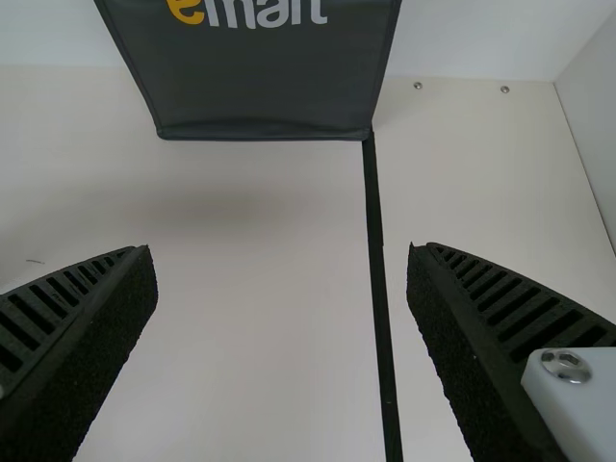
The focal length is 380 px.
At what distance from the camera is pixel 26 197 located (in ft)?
1.576

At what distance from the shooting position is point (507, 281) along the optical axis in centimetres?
8.8

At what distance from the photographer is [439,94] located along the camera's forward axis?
58.8 centimetres

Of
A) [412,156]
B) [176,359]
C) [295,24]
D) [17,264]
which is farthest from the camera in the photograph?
[412,156]

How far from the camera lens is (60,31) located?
0.525 meters

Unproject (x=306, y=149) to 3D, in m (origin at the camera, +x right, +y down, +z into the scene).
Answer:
(-0.003, -0.114, 0.531)

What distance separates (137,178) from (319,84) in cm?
26.7

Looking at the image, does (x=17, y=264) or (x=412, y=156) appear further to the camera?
(x=412, y=156)

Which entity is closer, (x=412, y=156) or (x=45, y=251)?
(x=45, y=251)

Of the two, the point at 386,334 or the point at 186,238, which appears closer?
the point at 386,334

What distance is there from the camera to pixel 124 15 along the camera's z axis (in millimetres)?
362

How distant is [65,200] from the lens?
0.481m

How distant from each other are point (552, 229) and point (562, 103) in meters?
0.233

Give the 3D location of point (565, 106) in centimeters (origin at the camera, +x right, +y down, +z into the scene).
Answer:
(40.1, -19.4, 58.4)

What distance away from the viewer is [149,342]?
41.2 cm

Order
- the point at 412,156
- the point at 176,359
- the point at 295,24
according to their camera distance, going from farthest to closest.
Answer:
the point at 412,156 → the point at 176,359 → the point at 295,24

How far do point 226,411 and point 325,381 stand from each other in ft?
0.351

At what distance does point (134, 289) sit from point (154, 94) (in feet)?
1.402

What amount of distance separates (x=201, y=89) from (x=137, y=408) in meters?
0.359

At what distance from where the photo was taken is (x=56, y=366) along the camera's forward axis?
6.8cm

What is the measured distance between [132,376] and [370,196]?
13.82 inches

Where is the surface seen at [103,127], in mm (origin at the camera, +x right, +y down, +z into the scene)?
(-292, -147, 532)

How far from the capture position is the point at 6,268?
0.441 m
